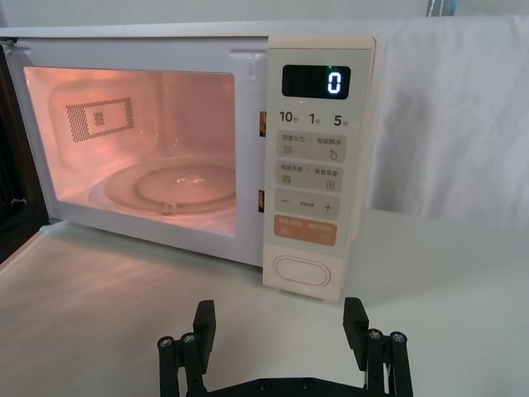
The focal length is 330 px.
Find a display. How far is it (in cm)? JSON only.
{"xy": [316, 82], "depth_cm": 25.4}
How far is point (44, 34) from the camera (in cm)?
32.3
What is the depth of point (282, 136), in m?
0.279
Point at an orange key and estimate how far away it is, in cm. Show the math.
Location: (306, 231)
Edge pixels: (275, 225), (336, 235)
Apparent span = sqrt((336 - 275)^2 + (235 - 225)^2) = 62 px
Actual span: about 5.8 cm
Distance = focal length * actual span / apparent span = 330 * 5.8 / 62 = 30.9 cm
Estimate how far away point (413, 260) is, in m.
0.423
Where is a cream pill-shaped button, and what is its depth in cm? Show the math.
Location: (302, 270)
Edge pixels: (272, 265), (330, 276)
Apparent span = sqrt((330 - 272)^2 + (276 - 265)^2) = 59 px
Actual span: about 5.9 cm
Distance = focal length * actual span / apparent span = 330 * 5.9 / 59 = 33.0 cm
